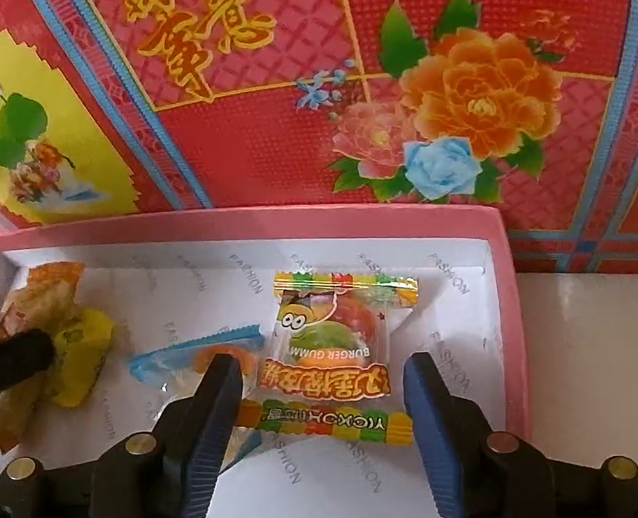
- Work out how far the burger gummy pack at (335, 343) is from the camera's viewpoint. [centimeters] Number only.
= 12
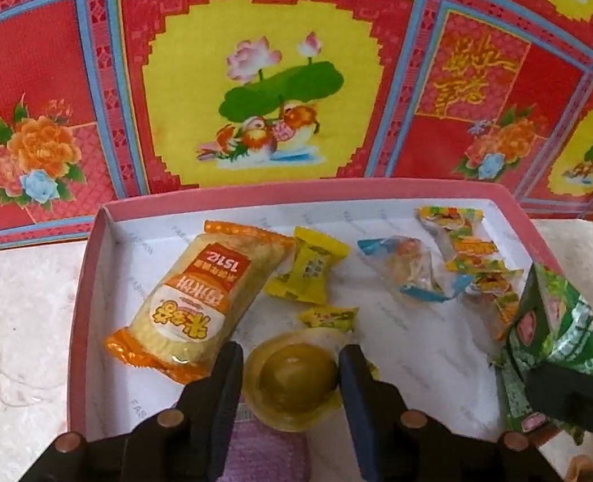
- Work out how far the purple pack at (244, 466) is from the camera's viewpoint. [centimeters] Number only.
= 11
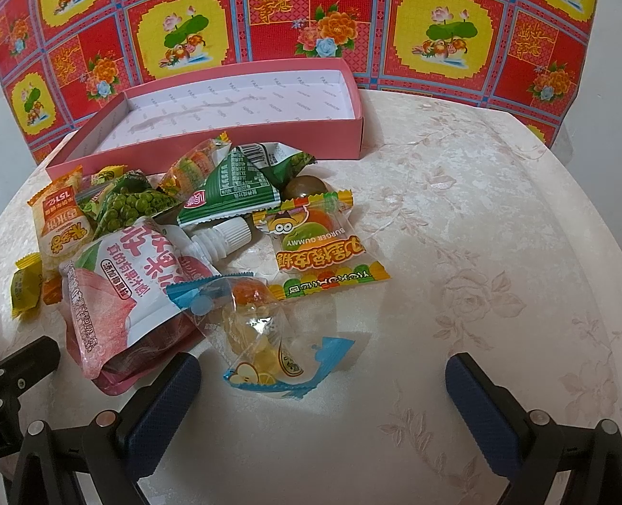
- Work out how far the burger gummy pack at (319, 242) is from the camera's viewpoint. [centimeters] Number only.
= 12
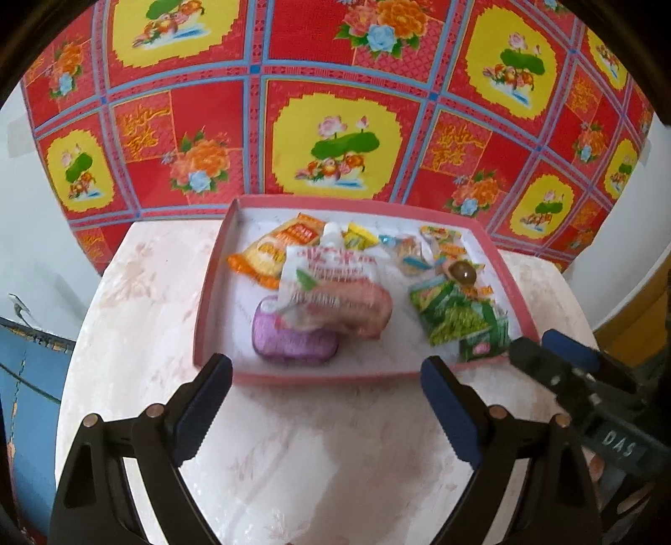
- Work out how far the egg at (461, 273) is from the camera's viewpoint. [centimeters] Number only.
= 21
